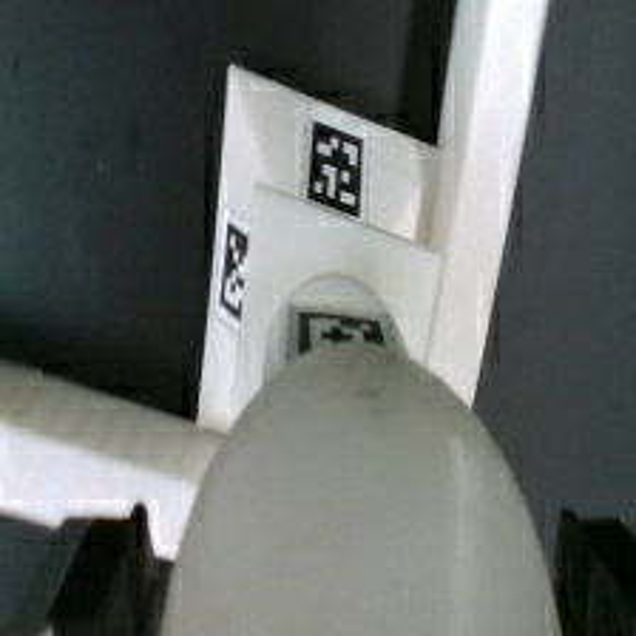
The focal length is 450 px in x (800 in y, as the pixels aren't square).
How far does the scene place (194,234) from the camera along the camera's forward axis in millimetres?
187

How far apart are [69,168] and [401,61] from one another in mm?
135

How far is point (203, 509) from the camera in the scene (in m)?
0.064

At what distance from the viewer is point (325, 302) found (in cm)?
11.4

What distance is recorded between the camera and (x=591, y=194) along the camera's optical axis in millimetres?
200

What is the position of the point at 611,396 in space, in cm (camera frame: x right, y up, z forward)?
(13.9, -2.3, 21.6)

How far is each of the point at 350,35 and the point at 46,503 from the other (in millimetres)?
154

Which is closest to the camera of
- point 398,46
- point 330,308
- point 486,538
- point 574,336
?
point 486,538

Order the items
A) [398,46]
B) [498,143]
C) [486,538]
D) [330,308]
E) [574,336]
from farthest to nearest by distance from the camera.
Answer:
1. [574,336]
2. [398,46]
3. [498,143]
4. [330,308]
5. [486,538]

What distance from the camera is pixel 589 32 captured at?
0.189 m

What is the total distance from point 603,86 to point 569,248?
0.041 metres

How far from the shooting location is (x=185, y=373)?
7.72 inches

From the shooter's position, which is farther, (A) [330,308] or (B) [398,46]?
(B) [398,46]

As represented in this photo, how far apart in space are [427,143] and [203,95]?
93mm

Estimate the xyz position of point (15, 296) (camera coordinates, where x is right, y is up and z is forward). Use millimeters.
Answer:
(-126, 4, 184)

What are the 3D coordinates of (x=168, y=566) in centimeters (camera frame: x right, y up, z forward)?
(-6.5, -6.0, 18.9)

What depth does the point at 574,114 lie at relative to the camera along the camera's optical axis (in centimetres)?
19.4

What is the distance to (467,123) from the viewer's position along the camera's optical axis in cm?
16.3

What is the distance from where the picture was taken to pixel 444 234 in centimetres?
17.2

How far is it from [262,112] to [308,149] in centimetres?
1.9

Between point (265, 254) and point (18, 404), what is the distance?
110mm

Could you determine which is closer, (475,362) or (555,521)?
(475,362)

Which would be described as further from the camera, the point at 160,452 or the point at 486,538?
the point at 160,452
